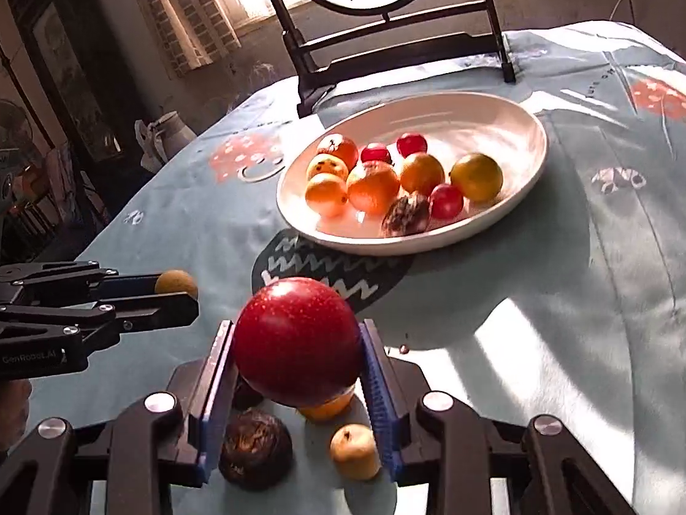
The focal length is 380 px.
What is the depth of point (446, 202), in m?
0.259
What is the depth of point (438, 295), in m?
0.231
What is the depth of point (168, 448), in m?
0.067
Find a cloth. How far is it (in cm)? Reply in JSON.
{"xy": [501, 323], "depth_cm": 19.3}
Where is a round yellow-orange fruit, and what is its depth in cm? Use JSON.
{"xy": [371, 185], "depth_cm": 29.2}
